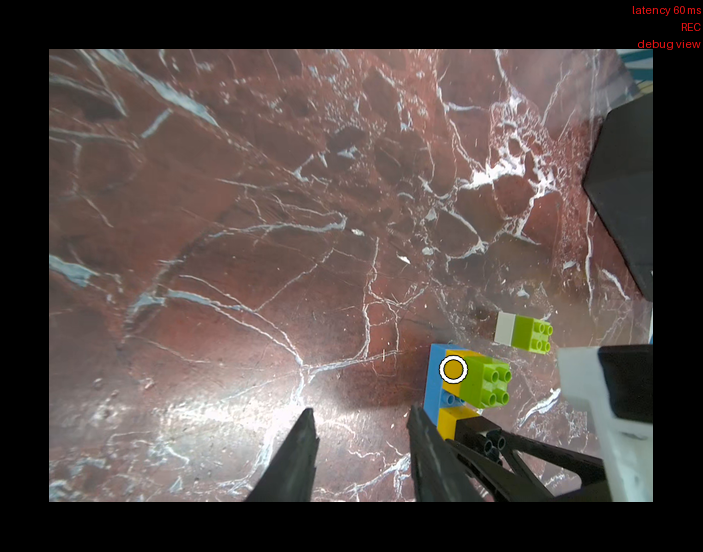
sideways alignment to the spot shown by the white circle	8.0 centimetres to the right
